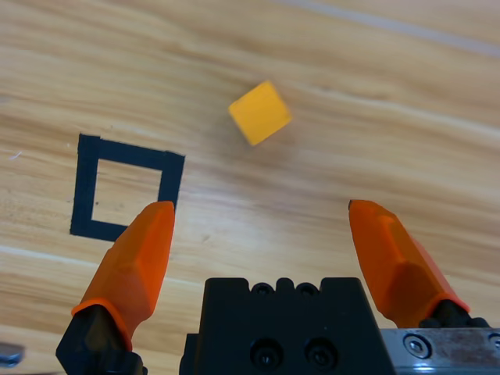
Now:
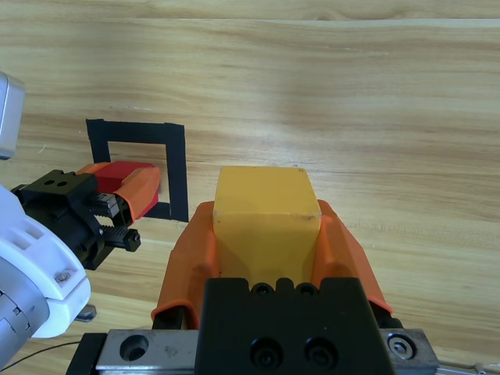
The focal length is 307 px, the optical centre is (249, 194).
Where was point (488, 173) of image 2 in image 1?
[436, 232]
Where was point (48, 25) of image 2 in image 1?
[64, 38]
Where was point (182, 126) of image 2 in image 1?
[183, 157]
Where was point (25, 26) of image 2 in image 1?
[38, 33]
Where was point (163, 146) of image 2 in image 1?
[159, 172]
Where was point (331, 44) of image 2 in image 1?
[329, 109]
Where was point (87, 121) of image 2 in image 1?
[81, 136]
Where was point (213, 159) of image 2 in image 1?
[207, 192]
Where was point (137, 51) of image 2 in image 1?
[154, 81]
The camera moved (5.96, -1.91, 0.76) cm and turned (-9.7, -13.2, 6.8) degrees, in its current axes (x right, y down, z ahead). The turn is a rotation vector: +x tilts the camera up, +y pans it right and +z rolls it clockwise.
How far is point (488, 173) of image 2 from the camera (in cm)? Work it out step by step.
In image 1: (436, 232)
Lens distortion: small
With the camera's turn undone = (436, 232) rotated by (9.7, 13.2, -6.8) degrees = (552, 150)
Disparity in x = 552 − 488 = 64 px
Pixels from centre = 552 − 249 = 303 px
Depth = (focal length × move right − pixels from centre × move ahead) ÷ disparity = (307 × 5.96 − 303 × 0.76) ÷ 64 = (1829.72 − 230.28) ÷ 64 = 1599.44 ÷ 64 = 25.0 cm
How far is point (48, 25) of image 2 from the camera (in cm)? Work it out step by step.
In image 1: (64, 38)
Lens distortion: small
With the camera's turn undone = (64, 38) rotated by (9.7, 13.2, -6.8) degrees = (119, 9)
Disparity in x = 119 − 48 = 71 px
Pixels from centre = 119 − 249 = -130 px
Depth = (focal length × move right − pixels from centre × move ahead) ÷ disparity = (307 × 5.96 − (-130) × 0.76) ÷ 71 = (1829.72 − (-98.8)) ÷ 71 = 1928.52 ÷ 71 = 27.2 cm
